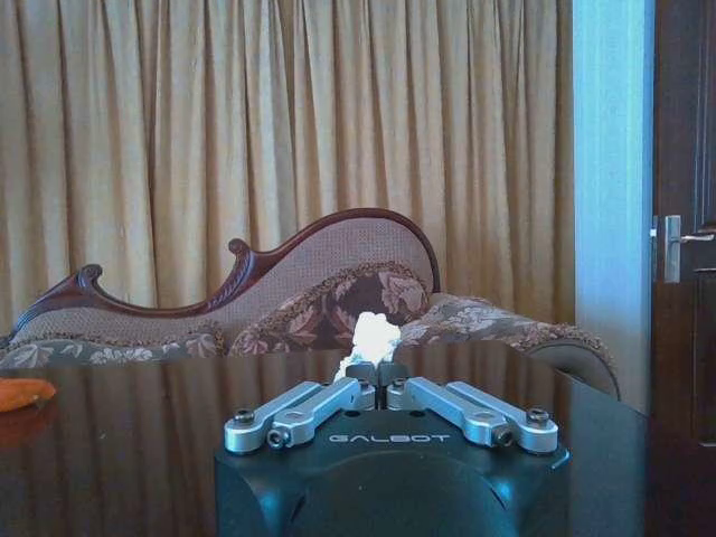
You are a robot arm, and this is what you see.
camera-nearest of the spot at (501, 303) and the spot at (584, 187): The spot at (584, 187)
closer to viewer the spot at (312, 228) vs the spot at (266, 237): The spot at (312, 228)
the spot at (59, 87) distance from viewpoint: 2.1 meters
the spot at (84, 208) distance from viewpoint: 2.1 meters
